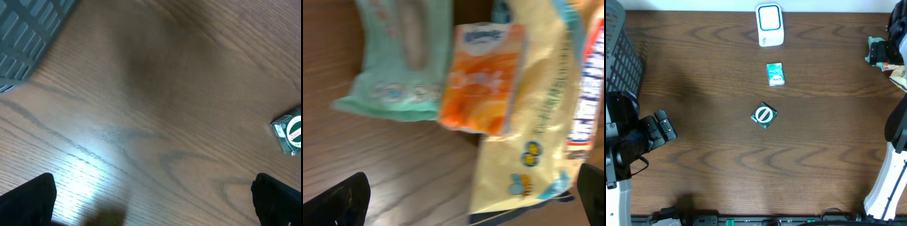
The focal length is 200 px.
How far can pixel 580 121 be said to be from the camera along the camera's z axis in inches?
5.29

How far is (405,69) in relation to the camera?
128mm

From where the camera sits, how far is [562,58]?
0.420 feet

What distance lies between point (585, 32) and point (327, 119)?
18.8 cm

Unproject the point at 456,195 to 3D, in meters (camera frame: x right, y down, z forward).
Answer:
(0.004, 0.076, 0.188)

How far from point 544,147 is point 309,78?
0.550 feet

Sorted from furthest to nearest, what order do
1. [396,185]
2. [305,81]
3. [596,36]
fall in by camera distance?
[396,185] → [305,81] → [596,36]

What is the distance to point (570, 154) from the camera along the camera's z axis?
0.135 m

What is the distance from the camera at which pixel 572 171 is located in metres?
0.136

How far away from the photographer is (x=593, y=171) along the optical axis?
80 mm

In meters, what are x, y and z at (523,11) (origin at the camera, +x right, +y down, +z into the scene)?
(0.047, -0.068, 0.131)

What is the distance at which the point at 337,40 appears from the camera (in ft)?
0.482

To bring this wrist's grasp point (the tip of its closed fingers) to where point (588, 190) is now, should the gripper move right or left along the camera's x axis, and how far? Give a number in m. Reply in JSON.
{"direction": "right", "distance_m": 0.051}

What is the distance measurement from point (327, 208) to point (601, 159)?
0.845 feet

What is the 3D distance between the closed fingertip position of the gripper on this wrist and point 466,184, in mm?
99

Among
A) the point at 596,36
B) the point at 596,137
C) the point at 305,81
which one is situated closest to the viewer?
the point at 596,36

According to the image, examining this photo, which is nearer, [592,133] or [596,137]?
[592,133]

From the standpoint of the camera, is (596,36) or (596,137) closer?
(596,36)

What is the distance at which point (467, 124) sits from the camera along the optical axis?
5.02 inches

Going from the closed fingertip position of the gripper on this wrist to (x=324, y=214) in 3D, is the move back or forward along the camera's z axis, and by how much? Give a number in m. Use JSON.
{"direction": "back", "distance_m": 0.024}

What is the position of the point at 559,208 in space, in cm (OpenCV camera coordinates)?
(11.8, 10.6, 21.6)

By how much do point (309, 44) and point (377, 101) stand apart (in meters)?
0.065

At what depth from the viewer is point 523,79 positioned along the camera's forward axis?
0.134 meters

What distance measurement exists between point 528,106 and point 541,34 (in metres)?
0.049

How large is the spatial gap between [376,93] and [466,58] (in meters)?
0.060

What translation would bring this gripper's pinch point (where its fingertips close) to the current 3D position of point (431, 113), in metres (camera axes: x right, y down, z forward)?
(-0.021, -0.034, 0.045)

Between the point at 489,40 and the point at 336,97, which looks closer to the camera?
the point at 489,40
